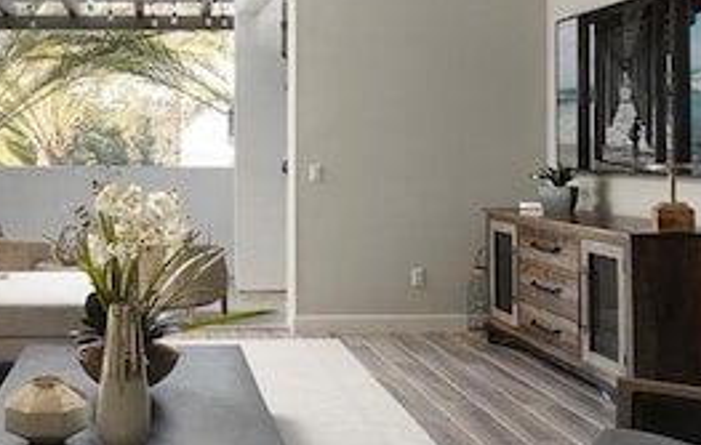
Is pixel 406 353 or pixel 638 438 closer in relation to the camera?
pixel 638 438

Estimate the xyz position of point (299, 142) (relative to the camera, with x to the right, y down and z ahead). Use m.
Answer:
(-0.35, -0.53, 5.92)

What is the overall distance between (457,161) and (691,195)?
169cm

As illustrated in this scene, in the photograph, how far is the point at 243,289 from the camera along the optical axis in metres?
7.82

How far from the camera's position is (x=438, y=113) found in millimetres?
6115

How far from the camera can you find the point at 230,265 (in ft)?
27.9

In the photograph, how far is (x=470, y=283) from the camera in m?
6.14

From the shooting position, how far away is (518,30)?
622 centimetres

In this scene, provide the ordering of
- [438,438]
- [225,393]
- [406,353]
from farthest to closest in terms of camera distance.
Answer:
[406,353]
[438,438]
[225,393]

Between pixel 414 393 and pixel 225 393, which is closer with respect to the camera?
pixel 225 393

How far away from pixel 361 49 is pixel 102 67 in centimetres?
392

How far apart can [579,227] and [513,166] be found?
155cm

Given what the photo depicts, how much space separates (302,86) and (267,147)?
1.92m

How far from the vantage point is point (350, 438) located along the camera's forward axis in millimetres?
3724

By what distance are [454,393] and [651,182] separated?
1.61 meters

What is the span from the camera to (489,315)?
588cm

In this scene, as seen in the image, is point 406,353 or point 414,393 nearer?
point 414,393

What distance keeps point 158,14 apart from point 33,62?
60.3 inches

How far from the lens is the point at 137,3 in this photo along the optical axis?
25.6 feet

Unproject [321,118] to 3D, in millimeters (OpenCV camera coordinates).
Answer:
(-210, -693, 5938)

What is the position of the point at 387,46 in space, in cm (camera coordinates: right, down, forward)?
(23, -118, 603)

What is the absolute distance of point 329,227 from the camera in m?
5.99

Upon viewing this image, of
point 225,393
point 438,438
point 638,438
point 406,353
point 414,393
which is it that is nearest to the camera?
point 638,438
